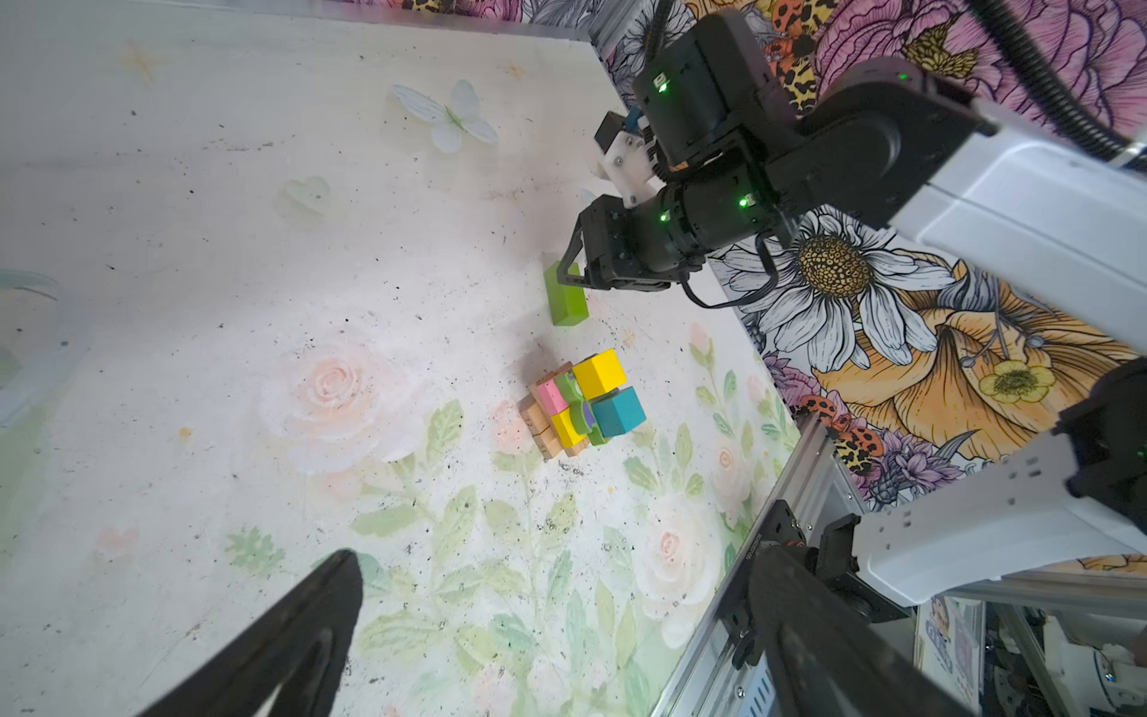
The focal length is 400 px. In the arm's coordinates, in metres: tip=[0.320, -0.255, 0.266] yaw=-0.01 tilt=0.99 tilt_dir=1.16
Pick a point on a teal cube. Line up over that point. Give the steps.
Teal cube: pixel (619, 411)
Going straight down, the gripper lands at: (372, 549)
Gap right in the image ~ 0.160 m
Gap up in the image ~ 0.097 m
Image right, in the arm's axes = (cos(yaw), sin(yaw)) = (cos(-0.01), sin(-0.01)) = (1.000, -0.010)
Image up, in the arm's axes = (-sin(yaw), cos(yaw)) = (0.010, 1.000)
Move = gap right * image right + gap up * image up = 0.160 * (1.000, -0.010) + 0.097 * (0.010, 1.000) = (0.161, 0.095) m
Target = tip + move = (0.320, -0.255) + (0.161, 0.095) = (0.481, -0.160) m
Distance to move = sqrt(0.161**2 + 0.095**2) = 0.187 m
Lined up before moving (within 0.02 m)? 0.187 >= 0.02, so no
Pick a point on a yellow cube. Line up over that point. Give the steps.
Yellow cube: pixel (599, 374)
Going straight down, the gripper lands at: (372, 549)
Gap right in the image ~ 0.142 m
Gap up in the image ~ 0.123 m
Image right, in the arm's axes = (cos(yaw), sin(yaw)) = (cos(-0.01), sin(-0.01)) = (1.000, -0.010)
Image up, in the arm's axes = (-sin(yaw), cos(yaw)) = (0.010, 1.000)
Move = gap right * image right + gap up * image up = 0.142 * (1.000, -0.010) + 0.123 * (0.010, 1.000) = (0.143, 0.122) m
Target = tip + move = (0.320, -0.255) + (0.143, 0.122) = (0.463, -0.133) m
Distance to move = sqrt(0.143**2 + 0.122**2) = 0.188 m
Lined up before moving (within 0.02 m)? 0.188 >= 0.02, so no
